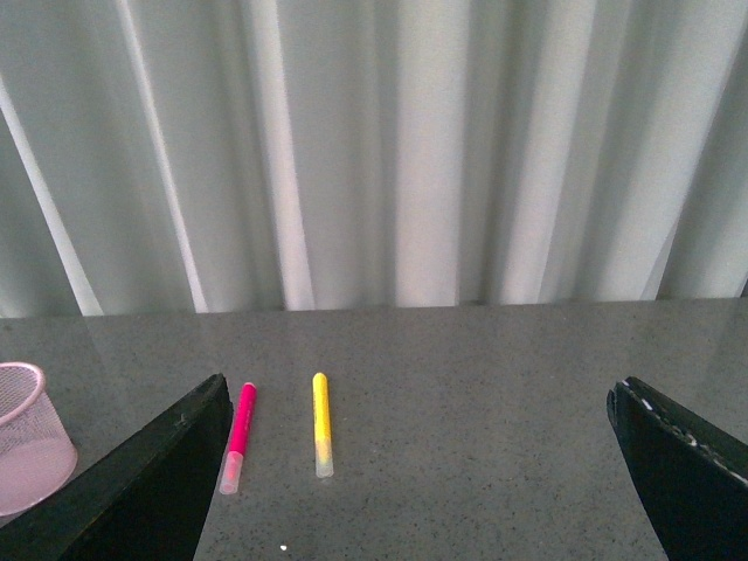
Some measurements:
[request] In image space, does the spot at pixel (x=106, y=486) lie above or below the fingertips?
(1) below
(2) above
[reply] (1)
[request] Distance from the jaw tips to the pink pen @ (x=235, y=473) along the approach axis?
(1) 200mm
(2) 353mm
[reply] (1)
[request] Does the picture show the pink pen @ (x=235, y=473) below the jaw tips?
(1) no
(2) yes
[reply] (2)
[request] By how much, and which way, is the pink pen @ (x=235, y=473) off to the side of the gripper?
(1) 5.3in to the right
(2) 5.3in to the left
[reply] (2)
